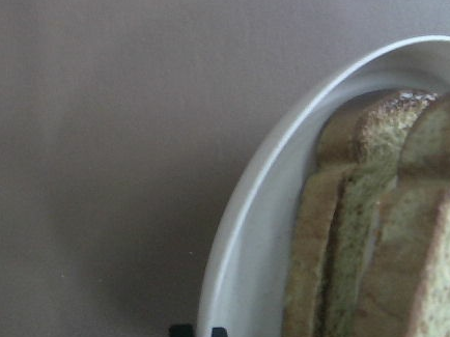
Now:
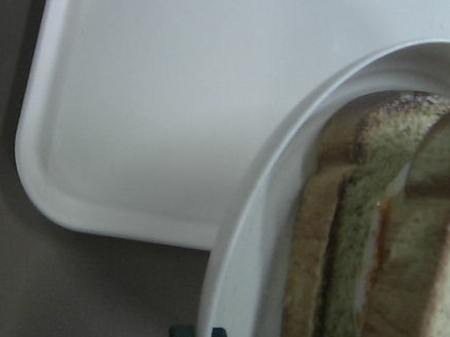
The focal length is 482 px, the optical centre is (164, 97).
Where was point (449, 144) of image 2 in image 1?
moved
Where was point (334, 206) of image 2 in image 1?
moved
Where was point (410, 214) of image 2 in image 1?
moved
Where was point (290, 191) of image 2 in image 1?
moved
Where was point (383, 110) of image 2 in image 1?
moved
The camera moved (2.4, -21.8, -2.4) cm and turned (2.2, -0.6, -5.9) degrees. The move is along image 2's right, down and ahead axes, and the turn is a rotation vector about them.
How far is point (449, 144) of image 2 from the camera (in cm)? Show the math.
Match in image 1: it moved, so can't triangulate
Estimated depth ≈ 14.2 cm
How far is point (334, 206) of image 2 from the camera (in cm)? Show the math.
Match in image 1: it moved, so can't triangulate
Estimated depth ≈ 16.2 cm
